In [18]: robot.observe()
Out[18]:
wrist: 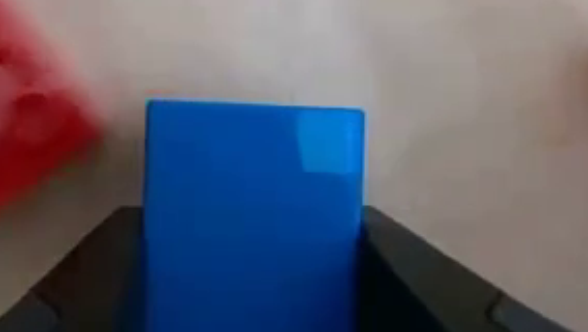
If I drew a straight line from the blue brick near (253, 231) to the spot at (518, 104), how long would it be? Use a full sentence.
In the real scene, the blue brick near (253, 231) and the spot at (518, 104) are separated by 7.1 centimetres, point to point.

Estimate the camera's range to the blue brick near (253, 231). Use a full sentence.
The photo places the blue brick near (253, 231) at a depth of 9.4 centimetres.

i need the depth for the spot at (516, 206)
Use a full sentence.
Measured from the camera, the spot at (516, 206) is 14.1 centimetres away.

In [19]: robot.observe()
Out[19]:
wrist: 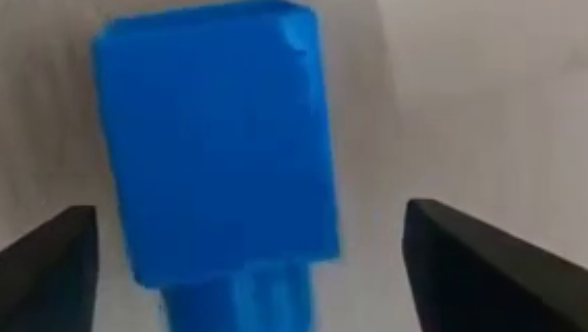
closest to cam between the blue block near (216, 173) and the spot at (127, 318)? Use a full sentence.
In the depth comparison of the blue block near (216, 173) and the spot at (127, 318), the closer one is the blue block near (216, 173).

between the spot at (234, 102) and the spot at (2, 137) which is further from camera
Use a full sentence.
When the spot at (234, 102) and the spot at (2, 137) are compared by camera distance, the farther is the spot at (2, 137).

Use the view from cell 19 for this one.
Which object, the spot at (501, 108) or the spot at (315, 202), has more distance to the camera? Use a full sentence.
Measured from the camera, the farther of the spot at (501, 108) and the spot at (315, 202) is the spot at (501, 108).

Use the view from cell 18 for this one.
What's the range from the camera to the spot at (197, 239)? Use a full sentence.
From the lens, the spot at (197, 239) is about 9.3 centimetres away.

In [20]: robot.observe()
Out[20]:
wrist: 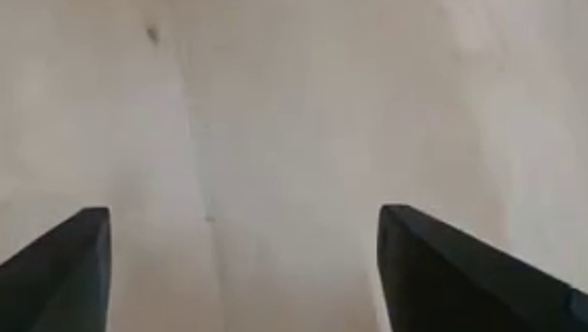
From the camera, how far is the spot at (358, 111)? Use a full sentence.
As far as I can tell, the spot at (358, 111) is 23.6 centimetres from the camera.

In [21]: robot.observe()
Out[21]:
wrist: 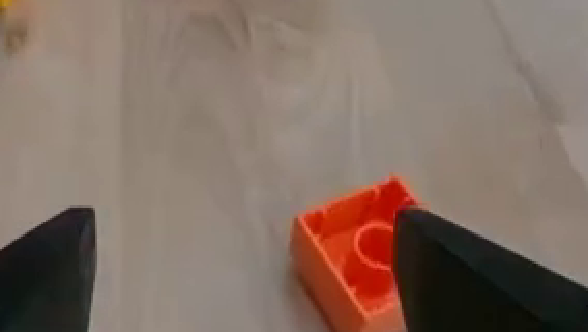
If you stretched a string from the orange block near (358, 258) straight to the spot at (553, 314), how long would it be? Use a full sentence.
Taking depth into account, the orange block near (358, 258) and the spot at (553, 314) are 9.8 centimetres apart.

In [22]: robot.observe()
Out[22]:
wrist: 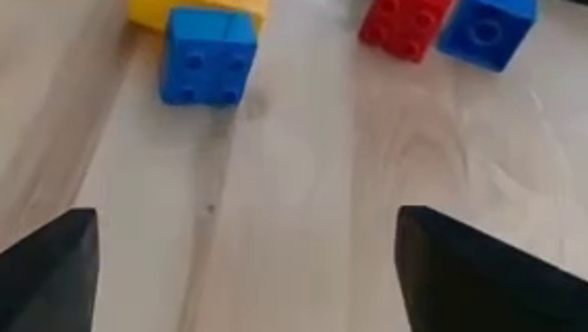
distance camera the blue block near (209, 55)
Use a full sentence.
Looking through the camera, the blue block near (209, 55) is about 24.3 centimetres away.

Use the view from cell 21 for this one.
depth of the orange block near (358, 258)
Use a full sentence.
In camera coordinates, the orange block near (358, 258) has a depth of 17.3 centimetres.

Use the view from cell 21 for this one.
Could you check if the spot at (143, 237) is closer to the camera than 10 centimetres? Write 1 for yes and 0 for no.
0

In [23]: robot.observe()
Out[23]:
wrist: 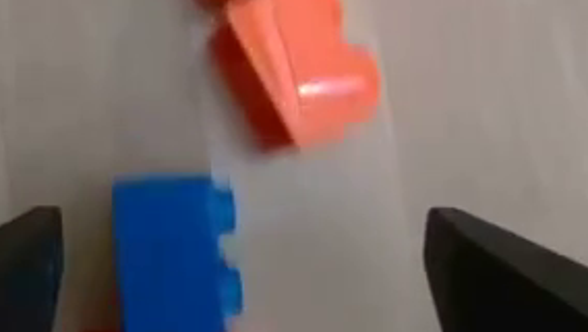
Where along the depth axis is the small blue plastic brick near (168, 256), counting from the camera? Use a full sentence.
Relative to the camera, the small blue plastic brick near (168, 256) sits at a depth of 12.6 centimetres.

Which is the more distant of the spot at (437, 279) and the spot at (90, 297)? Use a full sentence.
In terms of distance to the camera, between the spot at (437, 279) and the spot at (90, 297) the larger belongs to the spot at (90, 297).

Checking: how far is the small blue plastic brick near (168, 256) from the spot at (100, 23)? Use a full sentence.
The spot at (100, 23) lies at a distance from the small blue plastic brick near (168, 256) of about 6.2 centimetres.

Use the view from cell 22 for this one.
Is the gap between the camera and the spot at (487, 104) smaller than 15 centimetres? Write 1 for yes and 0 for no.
0

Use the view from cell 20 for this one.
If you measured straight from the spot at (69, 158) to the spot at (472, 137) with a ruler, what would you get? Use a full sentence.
A string stretched from the spot at (69, 158) to the spot at (472, 137) would measure 13.6 centimetres.

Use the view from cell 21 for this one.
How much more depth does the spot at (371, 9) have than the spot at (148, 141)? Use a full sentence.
The depth of the spot at (371, 9) exceeds that of the spot at (148, 141) by 5.1 centimetres.

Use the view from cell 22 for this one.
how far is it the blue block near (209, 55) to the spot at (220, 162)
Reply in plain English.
Straight-line distance, the blue block near (209, 55) to the spot at (220, 162): 3.9 centimetres.

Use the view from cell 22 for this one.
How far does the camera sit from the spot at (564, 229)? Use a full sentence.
The range from the camera to the spot at (564, 229) is 27.3 centimetres.

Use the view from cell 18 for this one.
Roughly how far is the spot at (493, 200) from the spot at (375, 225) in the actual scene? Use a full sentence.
The segment joining the spot at (493, 200) and the spot at (375, 225) has a length of 4.8 centimetres.

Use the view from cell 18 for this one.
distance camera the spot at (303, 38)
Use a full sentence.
From where the picture was taken, the spot at (303, 38) is about 13.1 centimetres away.

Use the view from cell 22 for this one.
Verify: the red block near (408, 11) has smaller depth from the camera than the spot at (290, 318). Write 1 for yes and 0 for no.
0

